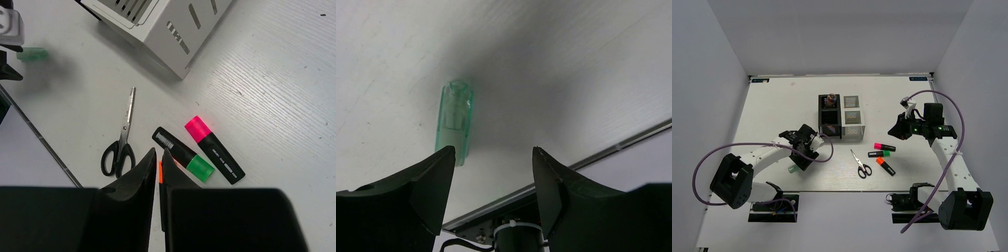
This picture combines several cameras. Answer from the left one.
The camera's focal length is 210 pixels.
Tell me if the tool tip is pointed at the white organiser at 158,26 with no more than 2 cm of miss. Reply YES or NO. NO
Robot, how far are your fingertips from the pink marker at 212,149 in cm? Answer in a sentence. Measured at the fingertips, my distance to the pink marker at 212,149 is 15.1 cm.
distance gripper fingertips→the green marker at 184,155 in cm? Answer in a sentence. Distance from the claw tips to the green marker at 184,155 is estimated at 15.4 cm.
How far ahead, along the approach direction, is the scissors at 121,140 from the gripper fingers in cm? Answer in a sentence. Depth-wise, along the approach, the scissors at 121,140 lies in front of the fingers by 12.6 cm.
How far laterally do the gripper fingers have to travel to be aligned with the scissors at 121,140 in cm? Answer in a sentence. Laterally, the scissors at 121,140 lies away from the gripper tips by 7.4 cm left.
